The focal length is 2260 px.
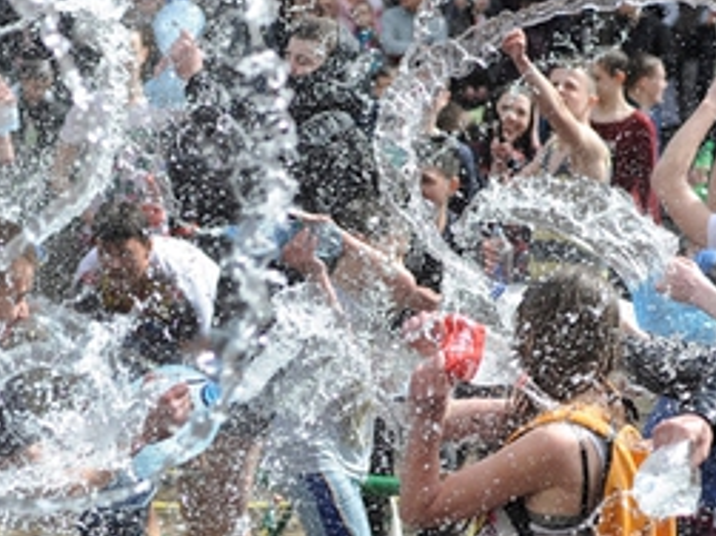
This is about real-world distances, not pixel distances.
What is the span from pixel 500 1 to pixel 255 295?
13.7 metres

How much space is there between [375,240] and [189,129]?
106 inches

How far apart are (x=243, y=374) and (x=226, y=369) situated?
93 cm

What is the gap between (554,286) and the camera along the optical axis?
493cm

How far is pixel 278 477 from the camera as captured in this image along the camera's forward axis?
7.25m

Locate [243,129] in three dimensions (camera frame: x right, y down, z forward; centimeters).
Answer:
(-51, -62, 1008)

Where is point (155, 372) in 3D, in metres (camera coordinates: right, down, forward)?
(-0.56, 0.29, 6.22)

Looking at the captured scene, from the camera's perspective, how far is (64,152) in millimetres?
10318

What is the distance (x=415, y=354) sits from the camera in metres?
6.40

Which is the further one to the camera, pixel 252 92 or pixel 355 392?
pixel 252 92

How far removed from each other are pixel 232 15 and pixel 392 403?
6408 mm

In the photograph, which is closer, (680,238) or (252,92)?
(680,238)

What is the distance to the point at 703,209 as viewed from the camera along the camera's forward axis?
24.5ft

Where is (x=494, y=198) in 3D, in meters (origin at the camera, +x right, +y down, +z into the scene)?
(0.52, -0.27, 8.70)

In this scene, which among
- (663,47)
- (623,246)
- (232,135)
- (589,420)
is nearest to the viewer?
(589,420)

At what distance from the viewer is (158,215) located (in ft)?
26.8

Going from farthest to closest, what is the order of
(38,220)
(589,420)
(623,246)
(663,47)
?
(663,47) → (623,246) → (38,220) → (589,420)

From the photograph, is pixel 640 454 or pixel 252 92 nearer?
pixel 640 454

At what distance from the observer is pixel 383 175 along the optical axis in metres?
8.35

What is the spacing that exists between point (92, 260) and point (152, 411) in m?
2.14

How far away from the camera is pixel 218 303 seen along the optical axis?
7371mm

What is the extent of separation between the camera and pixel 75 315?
665 centimetres

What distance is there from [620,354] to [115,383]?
1.54m
